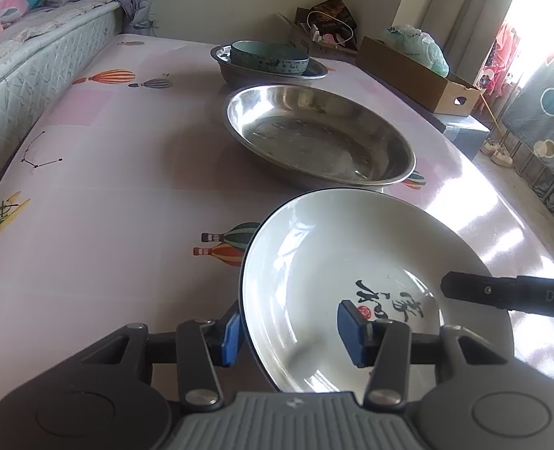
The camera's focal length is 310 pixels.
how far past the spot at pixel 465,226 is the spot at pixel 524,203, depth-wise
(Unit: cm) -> 120.5 cm
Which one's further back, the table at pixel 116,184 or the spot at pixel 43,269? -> the table at pixel 116,184
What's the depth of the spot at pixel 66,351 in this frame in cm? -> 12.9 cm
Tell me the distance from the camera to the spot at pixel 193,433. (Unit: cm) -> 4.8 cm
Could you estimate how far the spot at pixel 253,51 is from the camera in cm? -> 42.2 cm
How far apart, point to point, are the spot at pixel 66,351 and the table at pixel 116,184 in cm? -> 14.0 cm
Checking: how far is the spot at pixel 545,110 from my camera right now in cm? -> 145.9 cm
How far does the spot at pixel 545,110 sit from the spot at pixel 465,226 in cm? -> 219.5 cm
